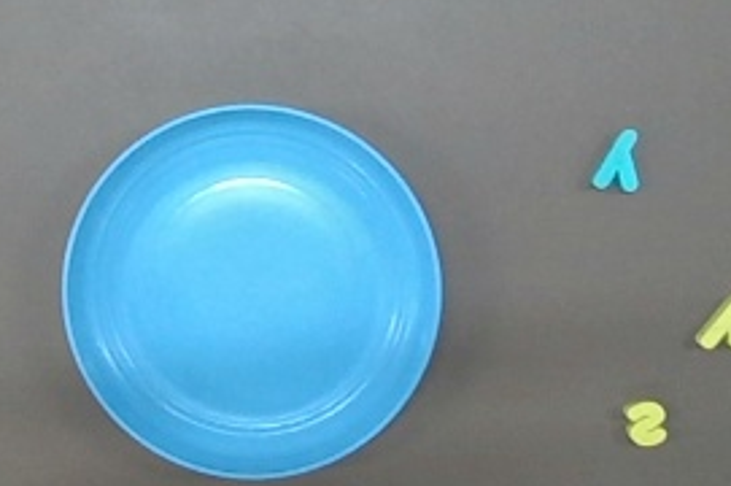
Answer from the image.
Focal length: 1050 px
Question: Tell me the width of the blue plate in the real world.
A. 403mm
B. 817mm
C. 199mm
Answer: C

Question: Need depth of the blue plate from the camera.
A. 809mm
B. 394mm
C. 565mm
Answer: C

